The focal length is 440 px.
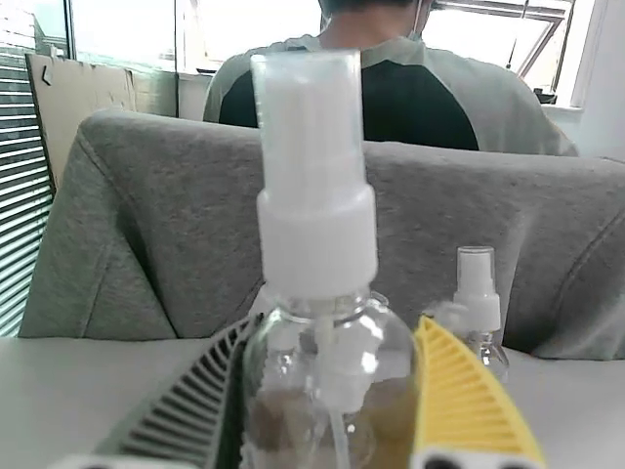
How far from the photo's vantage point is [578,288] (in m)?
0.387

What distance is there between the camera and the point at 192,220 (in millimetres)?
359

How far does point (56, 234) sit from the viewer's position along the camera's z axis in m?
0.352

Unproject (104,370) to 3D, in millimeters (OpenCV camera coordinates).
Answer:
(-176, 113, 372)

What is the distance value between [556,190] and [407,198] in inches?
4.35

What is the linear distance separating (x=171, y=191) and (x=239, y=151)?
0.068m

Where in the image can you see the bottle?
(327,390)

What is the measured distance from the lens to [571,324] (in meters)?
0.406

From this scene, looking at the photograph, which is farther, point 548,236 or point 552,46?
point 552,46

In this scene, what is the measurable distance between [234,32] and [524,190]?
2.301 metres

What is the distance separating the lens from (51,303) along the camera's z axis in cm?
38.5

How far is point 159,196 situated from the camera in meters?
0.352

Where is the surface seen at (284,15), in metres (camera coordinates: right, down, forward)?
(-0.152, -1.130, 2.265)

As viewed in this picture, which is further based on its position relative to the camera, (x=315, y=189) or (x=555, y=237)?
(x=555, y=237)

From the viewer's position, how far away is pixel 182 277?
0.391 metres

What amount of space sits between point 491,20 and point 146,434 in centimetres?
268.9

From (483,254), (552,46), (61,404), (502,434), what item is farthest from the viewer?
(552,46)

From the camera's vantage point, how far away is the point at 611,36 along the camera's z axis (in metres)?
2.034
